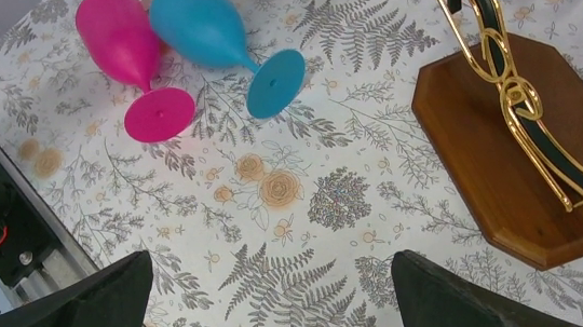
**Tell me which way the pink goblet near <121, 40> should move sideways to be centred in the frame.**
right

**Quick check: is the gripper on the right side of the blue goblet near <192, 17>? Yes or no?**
yes

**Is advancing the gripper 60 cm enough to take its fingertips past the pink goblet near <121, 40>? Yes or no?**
yes

